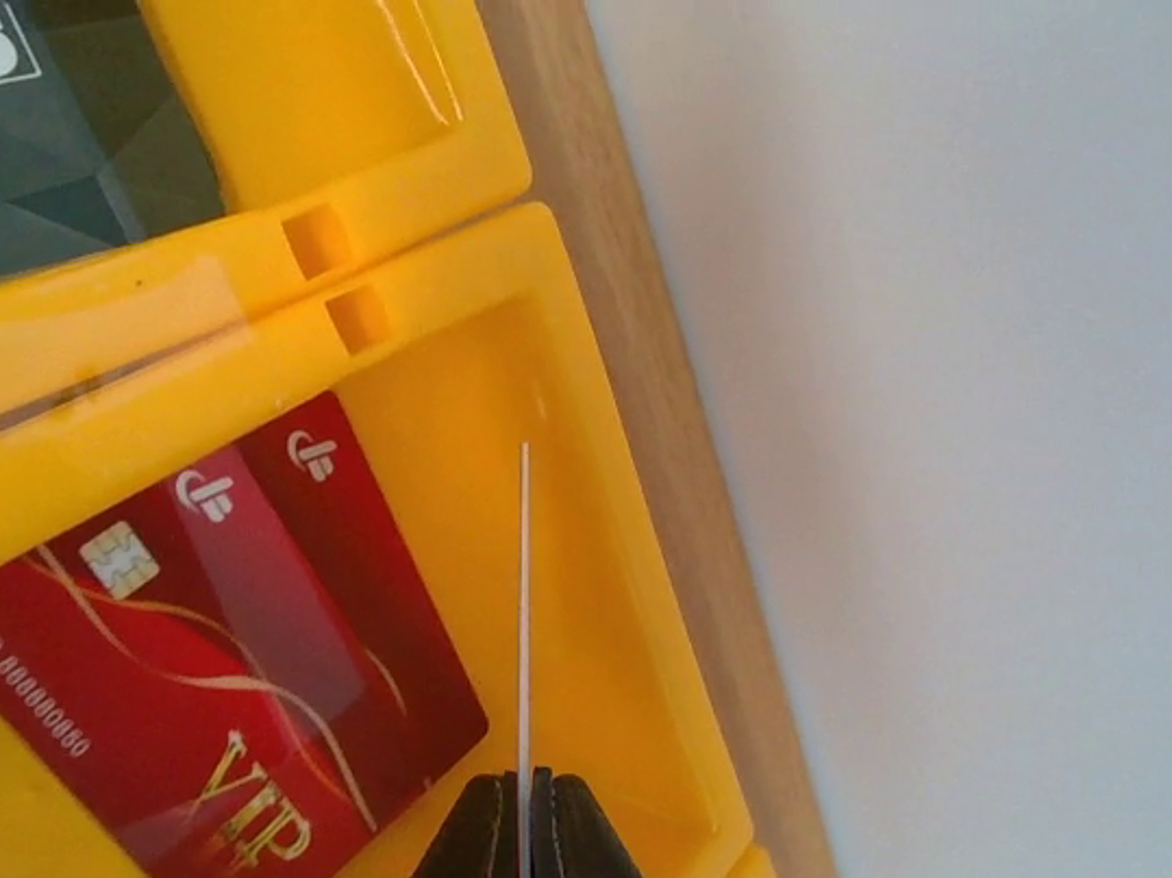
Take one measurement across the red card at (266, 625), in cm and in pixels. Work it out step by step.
Physical span ≈ 7.2 cm
Endpoints: (77, 794), (389, 517)
Span in the image = sqrt((389 - 77)^2 + (794 - 517)^2) = 417 px
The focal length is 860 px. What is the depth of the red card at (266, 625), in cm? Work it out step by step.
Distance from the camera = focal length * physical span / span in the image = 860 * 7.2 / 417 = 14.8 cm
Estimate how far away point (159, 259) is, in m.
0.083
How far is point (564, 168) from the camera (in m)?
0.220
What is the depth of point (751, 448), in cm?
25.9
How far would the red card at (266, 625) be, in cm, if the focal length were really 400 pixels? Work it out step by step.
Distance from the camera = focal length * physical span / span in the image = 400 * 7.2 / 417 = 6.9 cm
